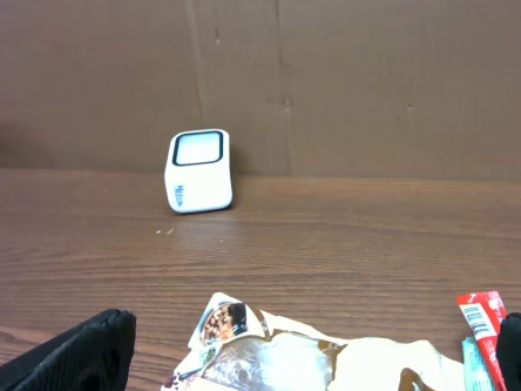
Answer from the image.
[request] find the forward offset of the red stick packet from the fingertips along the gripper's pointing direction
Report lengths in metres. Number only.
[reply] 0.162
[request] How far should you strafe to line up with the red stick packet? Report lengths in metres.
[reply] right by 0.127
